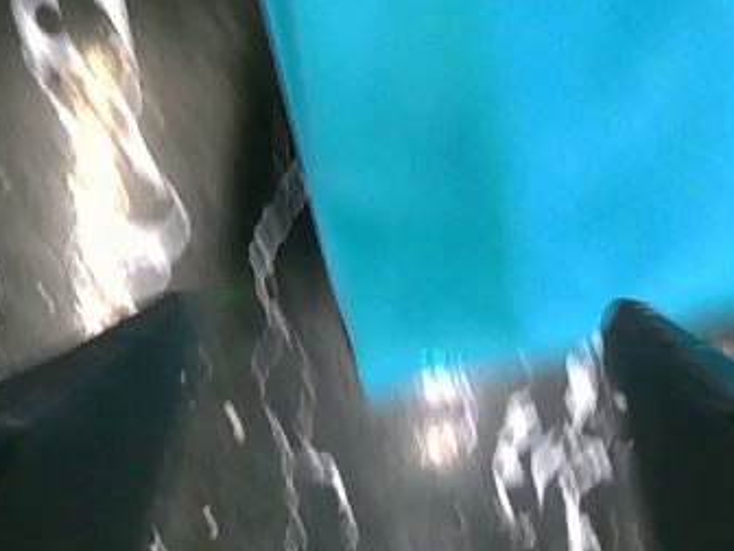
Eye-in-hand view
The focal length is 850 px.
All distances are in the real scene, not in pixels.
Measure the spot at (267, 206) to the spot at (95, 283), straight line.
4.7 cm or so.

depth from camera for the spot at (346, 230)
About 21.2 cm from the camera.

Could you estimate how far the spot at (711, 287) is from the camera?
21.6 cm or so.

